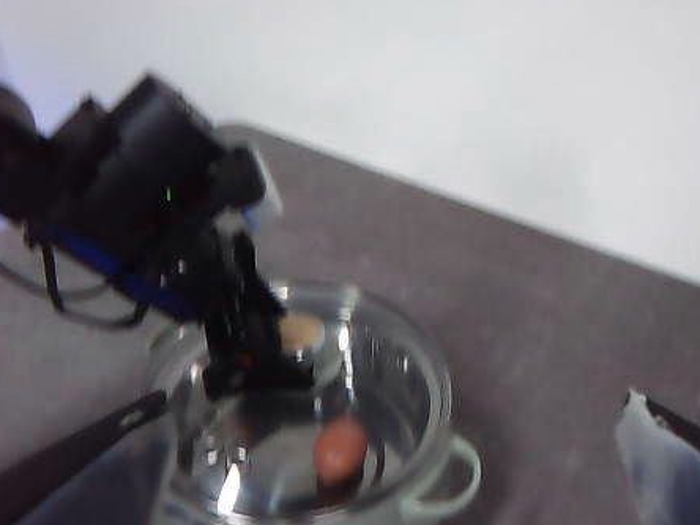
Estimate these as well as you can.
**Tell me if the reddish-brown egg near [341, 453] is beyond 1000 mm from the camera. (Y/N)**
N

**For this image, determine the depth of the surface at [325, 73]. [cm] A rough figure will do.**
The camera is 105 cm from the surface at [325, 73].

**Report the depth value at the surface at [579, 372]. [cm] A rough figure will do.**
Depth: 75 cm.

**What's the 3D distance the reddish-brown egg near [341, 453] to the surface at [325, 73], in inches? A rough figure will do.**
25 in or so.

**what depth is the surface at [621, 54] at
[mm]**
Its depth is about 775 mm.

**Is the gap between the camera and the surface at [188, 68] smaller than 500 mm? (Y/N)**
N

